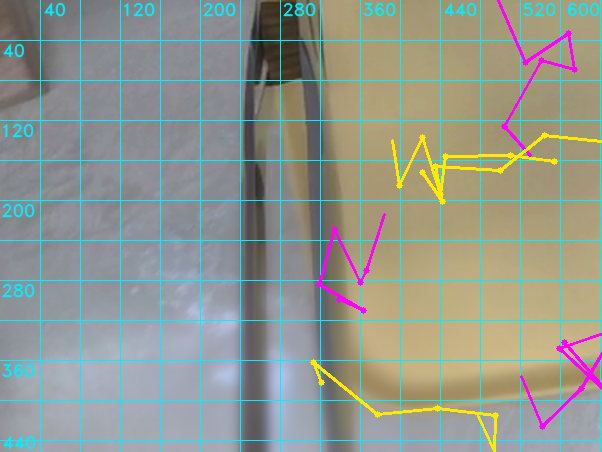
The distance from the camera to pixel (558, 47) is 280 mm.
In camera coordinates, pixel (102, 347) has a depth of 325 mm.
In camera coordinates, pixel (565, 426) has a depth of 283 mm.
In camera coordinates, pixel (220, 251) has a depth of 312 mm.
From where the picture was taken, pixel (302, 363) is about 305 mm away.
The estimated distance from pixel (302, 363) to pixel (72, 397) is 104 mm.
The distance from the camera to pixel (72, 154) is 326 mm.
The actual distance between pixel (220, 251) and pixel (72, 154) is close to 75 mm.
